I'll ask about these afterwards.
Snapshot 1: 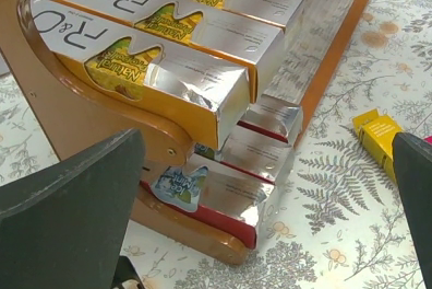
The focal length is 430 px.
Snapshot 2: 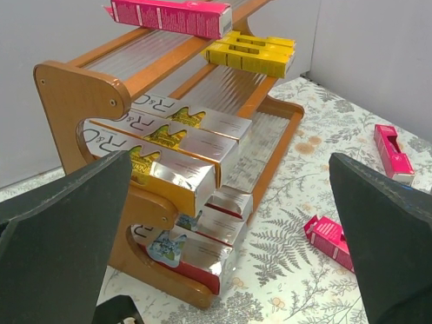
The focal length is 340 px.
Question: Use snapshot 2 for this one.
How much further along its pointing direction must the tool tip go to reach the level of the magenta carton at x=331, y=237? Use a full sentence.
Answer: Along the tool axis, the magenta carton at x=331, y=237 sits beyond the tool tip by 0.102 m.

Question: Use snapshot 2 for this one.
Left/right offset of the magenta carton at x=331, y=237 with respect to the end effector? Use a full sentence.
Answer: To be in line with the magenta carton at x=331, y=237, the fingertips should slide 0.145 m right.

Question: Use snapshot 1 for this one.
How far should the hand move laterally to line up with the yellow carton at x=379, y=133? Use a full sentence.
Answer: Seen from the wrist camera, the yellow carton at x=379, y=133 is offset from the fingertips by 0.120 m right.

